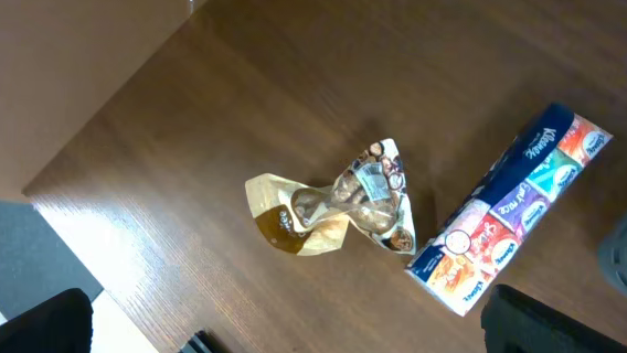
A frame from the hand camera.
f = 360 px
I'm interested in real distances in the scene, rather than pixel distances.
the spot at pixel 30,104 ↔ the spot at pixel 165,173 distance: 19.1 centimetres
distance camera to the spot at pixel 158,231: 50.6 centimetres
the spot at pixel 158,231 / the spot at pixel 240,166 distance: 14.9 centimetres
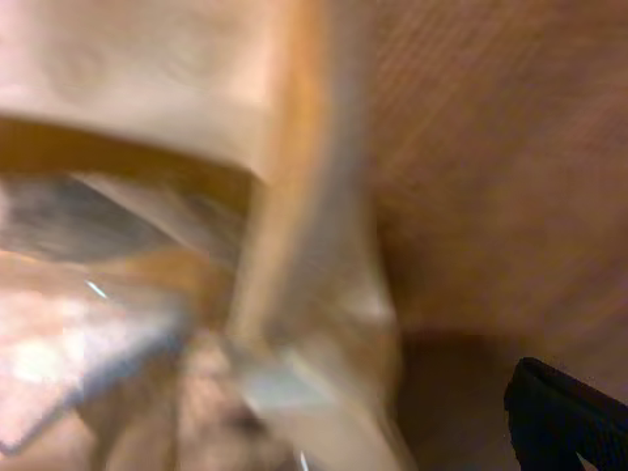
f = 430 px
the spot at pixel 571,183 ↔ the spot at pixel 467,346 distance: 4.3 centimetres
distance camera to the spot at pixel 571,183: 9.3 centimetres
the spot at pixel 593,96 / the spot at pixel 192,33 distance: 8.1 centimetres
